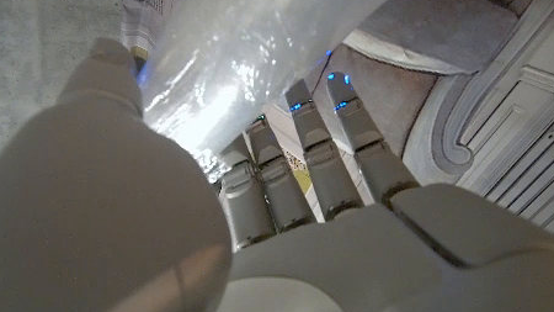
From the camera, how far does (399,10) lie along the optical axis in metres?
0.418

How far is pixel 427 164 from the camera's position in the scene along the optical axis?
1.481 ft

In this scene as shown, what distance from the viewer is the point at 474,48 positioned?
38.5 centimetres

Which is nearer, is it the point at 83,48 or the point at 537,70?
the point at 537,70

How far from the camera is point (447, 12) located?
0.392 m

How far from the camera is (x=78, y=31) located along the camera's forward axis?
77.5 cm

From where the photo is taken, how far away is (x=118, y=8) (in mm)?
821

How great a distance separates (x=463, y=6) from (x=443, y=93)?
0.105 m

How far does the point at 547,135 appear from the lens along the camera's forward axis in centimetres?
37.7

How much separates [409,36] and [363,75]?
80 mm

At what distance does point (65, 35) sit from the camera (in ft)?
2.476

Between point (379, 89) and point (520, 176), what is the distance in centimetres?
21.6

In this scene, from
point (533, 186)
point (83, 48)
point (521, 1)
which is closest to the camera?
point (521, 1)

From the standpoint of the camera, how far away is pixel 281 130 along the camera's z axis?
561 millimetres

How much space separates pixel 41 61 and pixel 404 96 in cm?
94.4

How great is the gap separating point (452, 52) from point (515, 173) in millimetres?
176

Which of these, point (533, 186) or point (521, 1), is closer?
point (521, 1)

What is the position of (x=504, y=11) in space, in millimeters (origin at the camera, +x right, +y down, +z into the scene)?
(284, -167, 363)

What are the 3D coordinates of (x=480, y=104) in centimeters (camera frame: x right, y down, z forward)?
(28.3, -6.7, 40.2)

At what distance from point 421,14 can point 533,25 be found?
12.5 centimetres

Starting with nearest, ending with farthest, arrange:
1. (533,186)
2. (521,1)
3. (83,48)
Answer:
(521,1)
(533,186)
(83,48)

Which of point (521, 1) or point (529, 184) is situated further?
point (529, 184)

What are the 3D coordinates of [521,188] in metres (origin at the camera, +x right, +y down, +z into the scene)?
(0.335, 0.040, 0.401)
